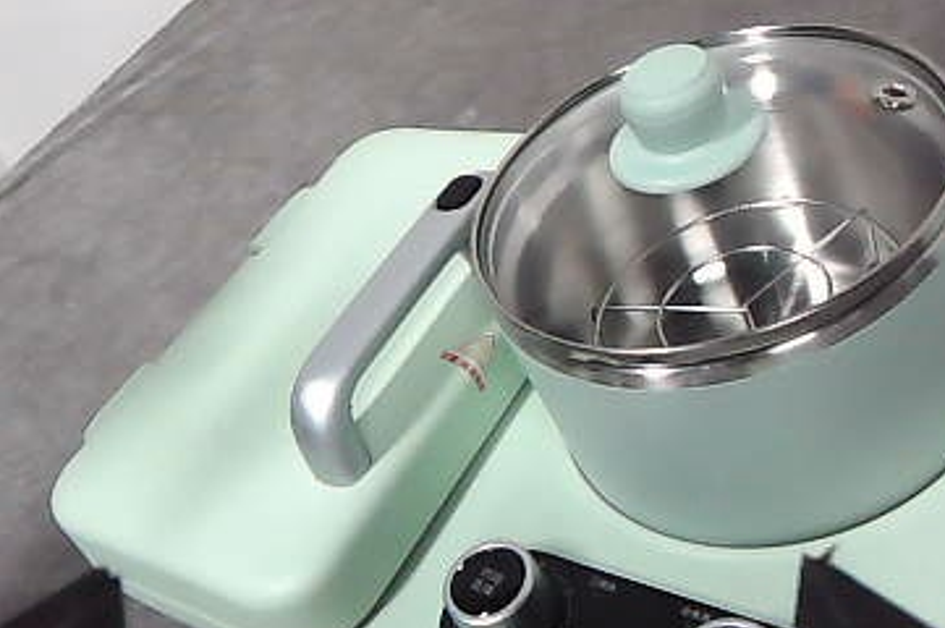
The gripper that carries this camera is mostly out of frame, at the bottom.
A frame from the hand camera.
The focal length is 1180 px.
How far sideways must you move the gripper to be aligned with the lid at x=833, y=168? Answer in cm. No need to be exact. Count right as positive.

+12

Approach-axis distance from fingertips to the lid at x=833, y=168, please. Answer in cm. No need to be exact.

27

